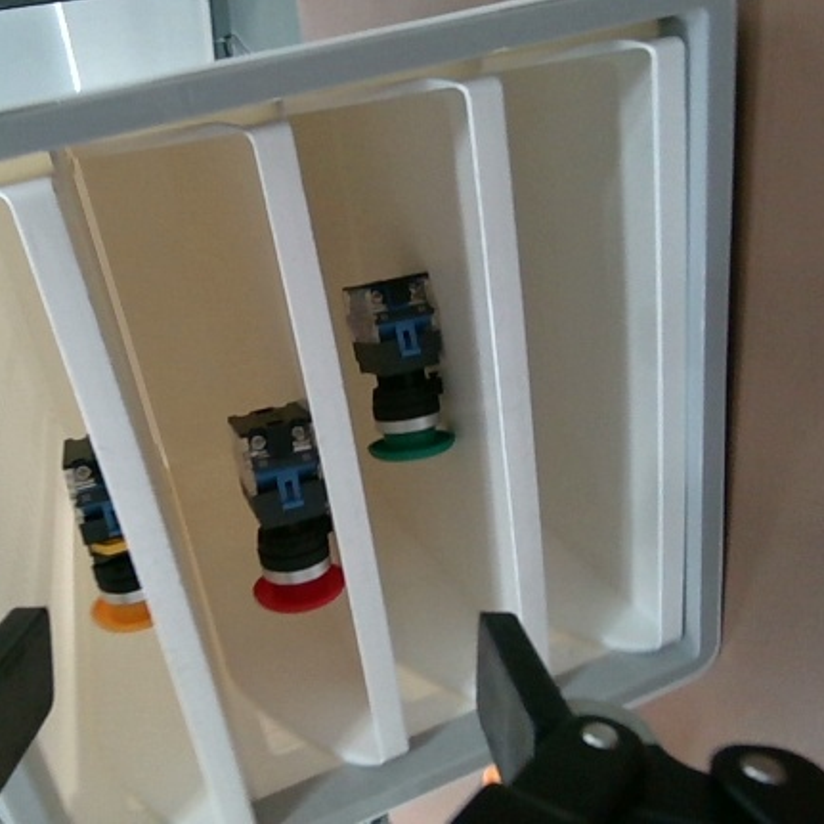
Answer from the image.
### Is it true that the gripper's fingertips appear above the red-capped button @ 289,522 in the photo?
No.

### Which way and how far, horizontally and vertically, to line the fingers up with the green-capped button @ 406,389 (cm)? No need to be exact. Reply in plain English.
5 cm right and 4 cm up to line up with the green-capped button @ 406,389.

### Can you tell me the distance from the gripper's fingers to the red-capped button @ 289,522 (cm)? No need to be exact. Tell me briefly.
Close to 12 cm.

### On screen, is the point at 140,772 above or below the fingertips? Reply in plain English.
In the camera image, the point at 140,772 is below the fingertips.

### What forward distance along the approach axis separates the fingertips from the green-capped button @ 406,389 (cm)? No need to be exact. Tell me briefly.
I'd say 16 cm.

